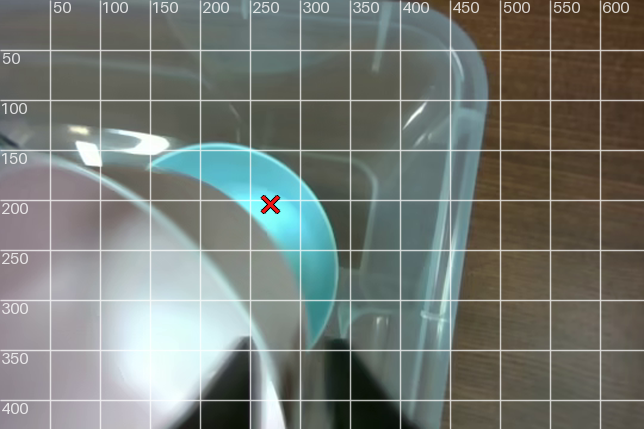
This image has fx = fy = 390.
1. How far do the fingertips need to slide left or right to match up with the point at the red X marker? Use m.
0.015m to the left
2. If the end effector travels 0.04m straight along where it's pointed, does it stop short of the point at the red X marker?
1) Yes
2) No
1) Yes
